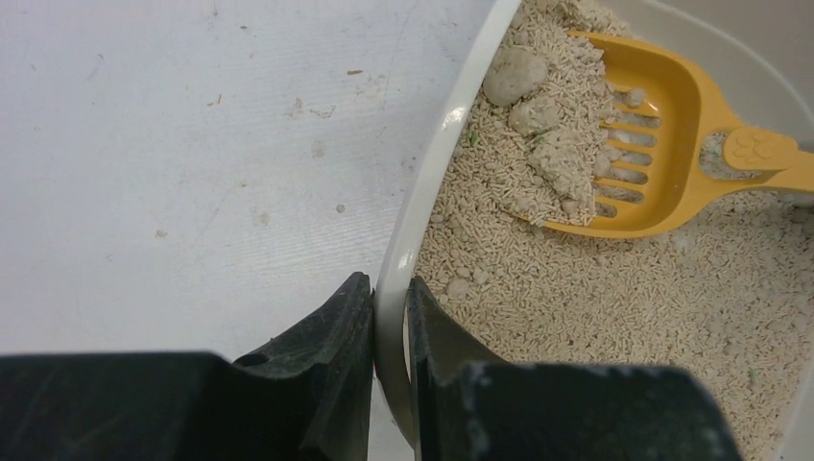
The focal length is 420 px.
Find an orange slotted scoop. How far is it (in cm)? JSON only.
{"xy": [685, 101], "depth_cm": 19.8}
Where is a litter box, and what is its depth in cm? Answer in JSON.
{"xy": [741, 36], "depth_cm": 22.5}
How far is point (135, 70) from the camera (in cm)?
32.8
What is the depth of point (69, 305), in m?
0.305
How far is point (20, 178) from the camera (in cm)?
31.7
